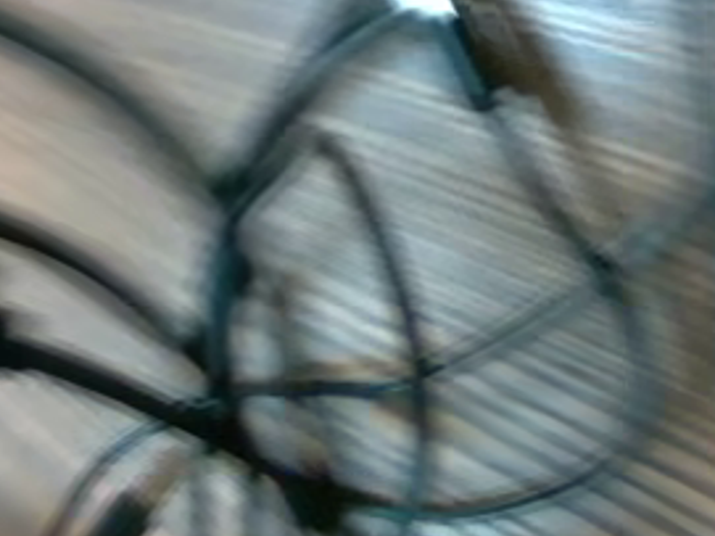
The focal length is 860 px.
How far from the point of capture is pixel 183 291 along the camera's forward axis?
24.1 centimetres

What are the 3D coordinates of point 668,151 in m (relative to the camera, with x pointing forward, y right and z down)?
(0.145, 0.054, -0.020)

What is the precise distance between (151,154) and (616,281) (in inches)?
5.57

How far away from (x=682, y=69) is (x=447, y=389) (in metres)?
0.081

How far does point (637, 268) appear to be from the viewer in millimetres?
151

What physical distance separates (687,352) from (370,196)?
7.8cm

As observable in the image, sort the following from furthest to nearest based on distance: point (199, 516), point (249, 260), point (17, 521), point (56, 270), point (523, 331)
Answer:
point (17, 521) > point (56, 270) > point (199, 516) > point (249, 260) > point (523, 331)

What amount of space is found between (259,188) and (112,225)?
2.60 inches

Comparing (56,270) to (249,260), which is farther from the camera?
(56,270)

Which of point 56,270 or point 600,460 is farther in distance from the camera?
point 56,270

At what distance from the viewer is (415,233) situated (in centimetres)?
18.4

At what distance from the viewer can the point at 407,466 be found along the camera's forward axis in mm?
193

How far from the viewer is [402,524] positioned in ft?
0.644

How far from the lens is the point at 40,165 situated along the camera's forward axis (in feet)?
0.928

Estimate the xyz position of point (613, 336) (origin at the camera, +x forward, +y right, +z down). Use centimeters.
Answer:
(15.5, 4.8, 1.3)

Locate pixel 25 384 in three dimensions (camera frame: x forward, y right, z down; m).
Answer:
(0.307, -0.113, 0.040)

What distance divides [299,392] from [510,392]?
0.203 feet

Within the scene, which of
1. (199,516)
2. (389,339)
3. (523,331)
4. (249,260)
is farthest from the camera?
(199,516)

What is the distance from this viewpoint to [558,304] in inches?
6.40

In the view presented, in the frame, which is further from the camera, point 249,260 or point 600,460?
point 249,260

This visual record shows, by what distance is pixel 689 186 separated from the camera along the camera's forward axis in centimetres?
14.3

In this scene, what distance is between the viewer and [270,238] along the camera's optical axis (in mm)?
215

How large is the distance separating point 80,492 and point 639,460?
20.1 cm
